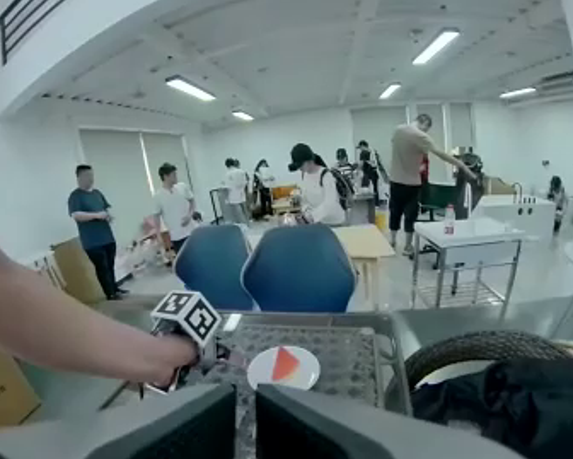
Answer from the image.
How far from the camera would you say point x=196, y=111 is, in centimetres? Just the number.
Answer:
524.1
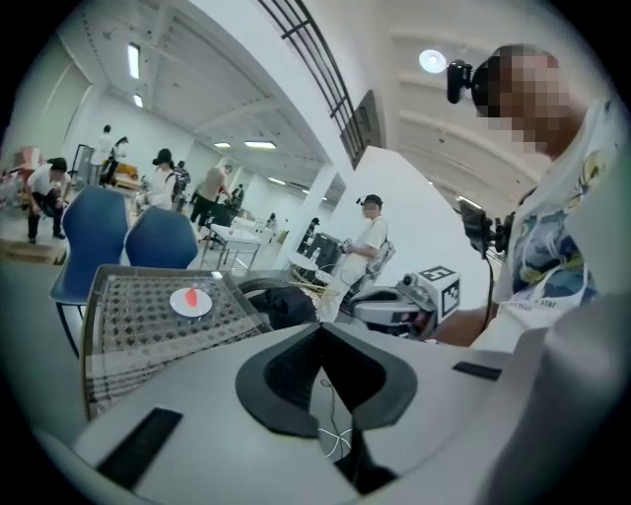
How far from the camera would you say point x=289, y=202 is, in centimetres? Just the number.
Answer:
581.1
